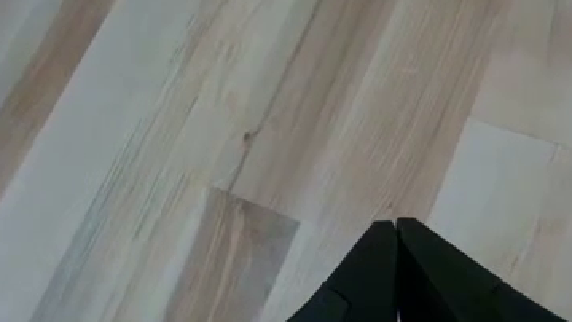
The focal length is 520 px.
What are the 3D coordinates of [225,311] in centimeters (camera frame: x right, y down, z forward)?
(-2.2, 5.5, 19.4)

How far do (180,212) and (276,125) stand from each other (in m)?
0.052

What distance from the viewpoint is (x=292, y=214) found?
0.647 ft

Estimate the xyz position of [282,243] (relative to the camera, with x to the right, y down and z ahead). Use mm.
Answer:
(-1, 31, 195)

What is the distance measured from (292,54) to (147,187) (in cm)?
8.2

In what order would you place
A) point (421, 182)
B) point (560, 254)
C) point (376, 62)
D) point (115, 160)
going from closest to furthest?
point (560, 254)
point (421, 182)
point (376, 62)
point (115, 160)

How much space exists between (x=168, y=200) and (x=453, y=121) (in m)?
0.117

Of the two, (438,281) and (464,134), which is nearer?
(438,281)

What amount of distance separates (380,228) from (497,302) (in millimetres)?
34

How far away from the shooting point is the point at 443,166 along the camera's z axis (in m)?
0.184

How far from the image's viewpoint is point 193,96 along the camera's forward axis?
22.8 centimetres

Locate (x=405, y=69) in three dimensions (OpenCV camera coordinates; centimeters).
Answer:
(4.7, -3.6, 20.0)

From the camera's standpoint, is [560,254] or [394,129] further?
[394,129]

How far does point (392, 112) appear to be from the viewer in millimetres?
197

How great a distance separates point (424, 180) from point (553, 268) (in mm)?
52

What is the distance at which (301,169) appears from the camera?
201 mm

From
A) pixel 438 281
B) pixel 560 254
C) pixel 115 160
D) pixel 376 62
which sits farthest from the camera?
pixel 115 160

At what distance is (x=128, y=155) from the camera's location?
229 mm

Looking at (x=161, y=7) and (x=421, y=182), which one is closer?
(x=421, y=182)

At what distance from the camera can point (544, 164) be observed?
6.80 inches

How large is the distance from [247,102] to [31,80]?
0.114 meters

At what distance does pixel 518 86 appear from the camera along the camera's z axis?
0.603 feet

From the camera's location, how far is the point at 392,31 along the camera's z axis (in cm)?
20.7
